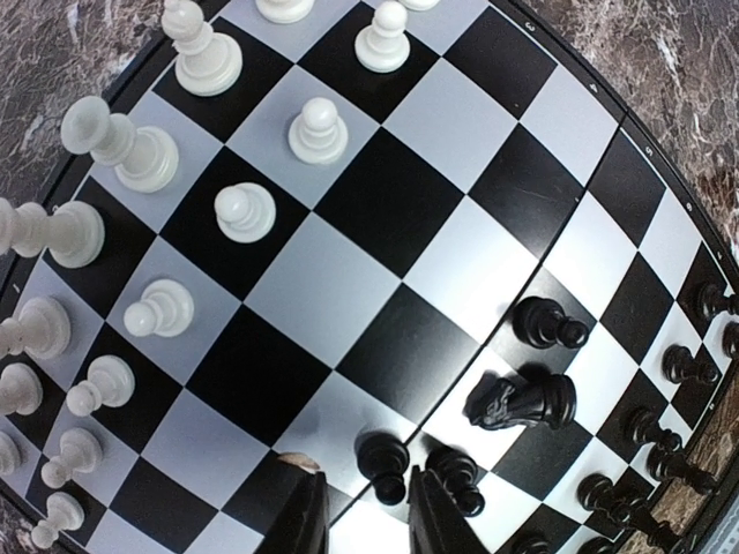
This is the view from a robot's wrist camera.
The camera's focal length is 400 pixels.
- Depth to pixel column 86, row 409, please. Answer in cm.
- Approx. 8.2 centimetres.
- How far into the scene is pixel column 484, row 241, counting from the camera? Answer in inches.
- Approx. 4.4 inches.
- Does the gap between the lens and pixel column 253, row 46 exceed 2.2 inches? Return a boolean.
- True
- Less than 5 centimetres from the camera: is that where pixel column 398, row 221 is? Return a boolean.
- False
